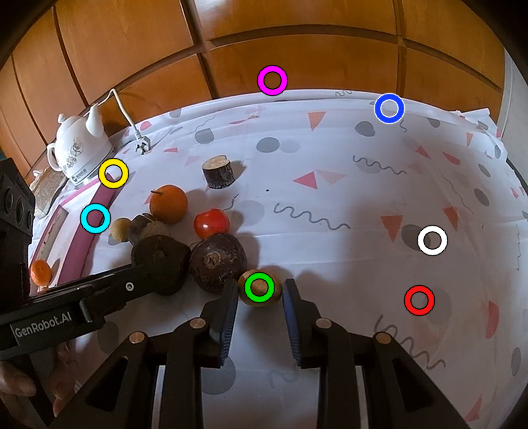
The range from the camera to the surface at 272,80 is 0.314 m.
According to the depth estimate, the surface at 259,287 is 0.120 m from the camera.
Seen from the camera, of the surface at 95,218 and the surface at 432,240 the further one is the surface at 95,218.
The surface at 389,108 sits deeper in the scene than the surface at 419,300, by 0.166 m.
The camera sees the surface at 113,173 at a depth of 0.290 m.
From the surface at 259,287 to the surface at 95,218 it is 0.244 m.
